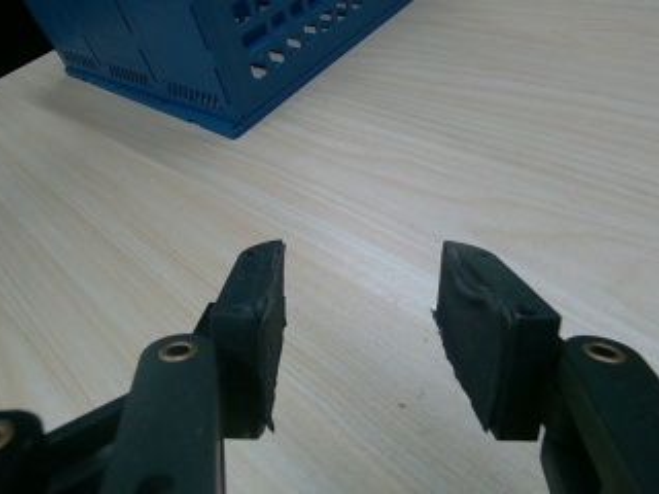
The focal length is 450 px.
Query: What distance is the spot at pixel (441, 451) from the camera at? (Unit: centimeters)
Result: around 14.6cm
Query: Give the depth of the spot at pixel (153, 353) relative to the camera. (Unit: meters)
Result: around 0.070m
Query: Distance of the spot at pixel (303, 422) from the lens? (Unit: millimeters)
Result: around 160mm
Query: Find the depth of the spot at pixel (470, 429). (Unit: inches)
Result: around 5.9in
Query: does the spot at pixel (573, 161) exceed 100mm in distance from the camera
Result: yes
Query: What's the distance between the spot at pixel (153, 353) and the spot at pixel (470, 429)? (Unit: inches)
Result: around 4.6in
